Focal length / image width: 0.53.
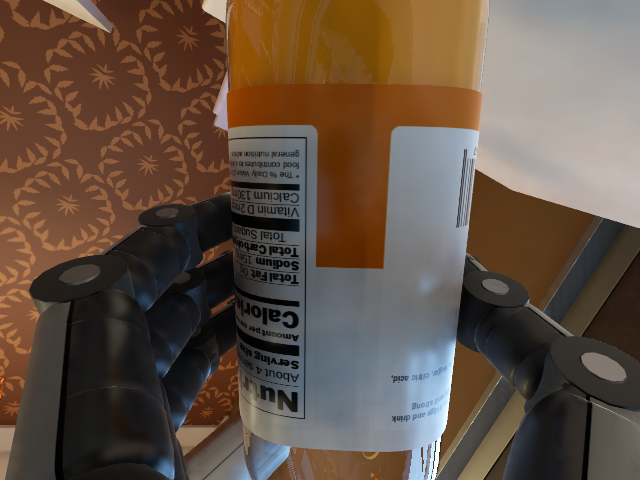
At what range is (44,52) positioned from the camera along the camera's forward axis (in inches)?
55.81

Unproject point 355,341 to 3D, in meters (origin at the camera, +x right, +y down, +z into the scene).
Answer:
(0.010, 0.028, 0.096)

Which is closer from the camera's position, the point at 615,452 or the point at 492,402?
the point at 615,452

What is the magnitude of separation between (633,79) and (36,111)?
1.951 metres

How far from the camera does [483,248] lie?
112.8 cm

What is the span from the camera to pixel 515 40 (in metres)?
0.172

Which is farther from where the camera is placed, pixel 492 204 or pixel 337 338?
pixel 492 204

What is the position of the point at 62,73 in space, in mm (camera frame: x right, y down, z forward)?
(-1091, -705, 1463)

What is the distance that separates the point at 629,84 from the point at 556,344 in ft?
0.514

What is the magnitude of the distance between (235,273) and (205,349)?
1.38 inches

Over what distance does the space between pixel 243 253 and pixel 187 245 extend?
0.64 inches

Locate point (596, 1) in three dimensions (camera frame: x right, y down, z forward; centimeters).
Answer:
(10.0, -8.7, 12.5)

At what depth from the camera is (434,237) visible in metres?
0.090

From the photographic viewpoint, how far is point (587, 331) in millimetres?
829

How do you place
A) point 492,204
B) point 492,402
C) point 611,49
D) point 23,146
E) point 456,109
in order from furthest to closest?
point 23,146 → point 492,204 → point 492,402 → point 611,49 → point 456,109

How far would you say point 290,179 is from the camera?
0.286 ft

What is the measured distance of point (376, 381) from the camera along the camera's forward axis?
0.098 metres

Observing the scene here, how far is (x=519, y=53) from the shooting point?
0.182m

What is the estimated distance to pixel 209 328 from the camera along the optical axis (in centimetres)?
12.6

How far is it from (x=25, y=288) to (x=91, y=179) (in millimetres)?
652

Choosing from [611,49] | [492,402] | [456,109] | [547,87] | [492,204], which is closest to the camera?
[456,109]

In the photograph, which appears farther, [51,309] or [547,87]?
[547,87]

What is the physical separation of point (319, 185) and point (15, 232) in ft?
6.845
